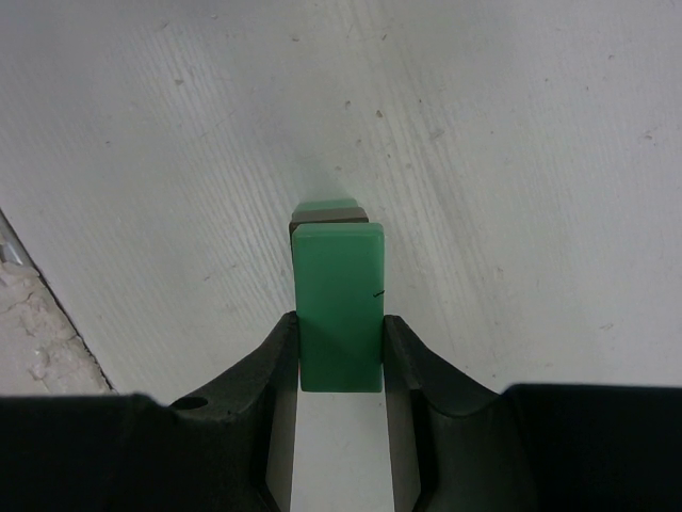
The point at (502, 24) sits 19 centimeters from the camera.
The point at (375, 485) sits 25 centimeters from the camera.
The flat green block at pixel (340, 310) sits 14 centimeters from the camera.
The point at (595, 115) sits 20 centimeters from the camera.
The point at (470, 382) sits 9 centimeters from the camera.
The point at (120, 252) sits 21 centimeters from the camera.
